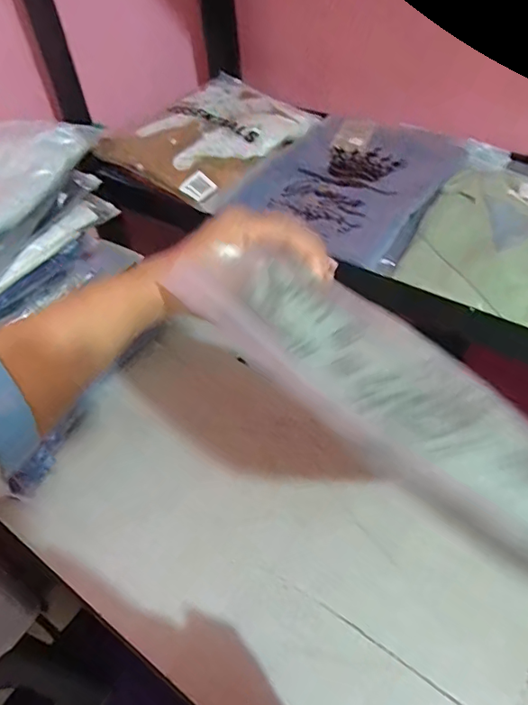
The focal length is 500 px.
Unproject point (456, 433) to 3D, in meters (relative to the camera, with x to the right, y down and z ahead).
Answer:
(0.086, 0.036, 0.225)

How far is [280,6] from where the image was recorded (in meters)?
0.95

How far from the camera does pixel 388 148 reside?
83.8 cm

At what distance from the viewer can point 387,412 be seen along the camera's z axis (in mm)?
240

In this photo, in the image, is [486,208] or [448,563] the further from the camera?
[486,208]

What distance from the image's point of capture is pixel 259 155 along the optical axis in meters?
0.83

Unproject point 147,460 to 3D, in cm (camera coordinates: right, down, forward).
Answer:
(-16.1, 14.9, 69.7)

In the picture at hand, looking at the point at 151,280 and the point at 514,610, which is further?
the point at 514,610

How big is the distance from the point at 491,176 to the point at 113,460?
2.283ft

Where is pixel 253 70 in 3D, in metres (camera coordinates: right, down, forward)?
(-0.021, -0.559, 1.003)

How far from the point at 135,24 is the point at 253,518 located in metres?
0.91

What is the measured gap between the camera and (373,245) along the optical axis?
675 mm

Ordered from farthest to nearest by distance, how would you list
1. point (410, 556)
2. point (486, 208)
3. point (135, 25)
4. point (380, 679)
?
point (135, 25)
point (486, 208)
point (410, 556)
point (380, 679)

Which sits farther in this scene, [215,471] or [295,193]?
[295,193]

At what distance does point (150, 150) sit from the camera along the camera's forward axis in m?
0.81

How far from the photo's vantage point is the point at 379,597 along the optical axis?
1.882ft

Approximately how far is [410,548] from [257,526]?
0.19 meters

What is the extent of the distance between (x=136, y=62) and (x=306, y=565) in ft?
3.18

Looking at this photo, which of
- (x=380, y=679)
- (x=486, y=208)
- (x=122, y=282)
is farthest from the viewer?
(x=486, y=208)

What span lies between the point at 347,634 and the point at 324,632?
0.081 feet

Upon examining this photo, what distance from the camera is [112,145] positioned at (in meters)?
0.83

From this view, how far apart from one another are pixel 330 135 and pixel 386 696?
812mm

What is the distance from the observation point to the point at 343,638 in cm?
55.2
